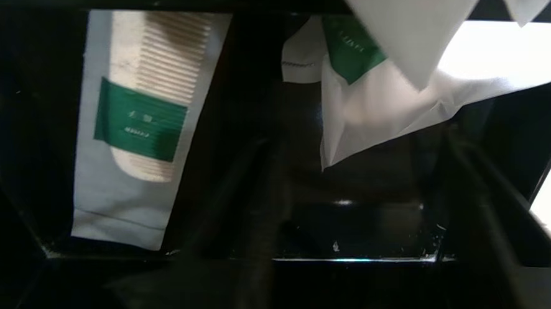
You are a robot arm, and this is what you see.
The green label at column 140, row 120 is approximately three centimetres in width.
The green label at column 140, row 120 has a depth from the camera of fourteen centimetres.
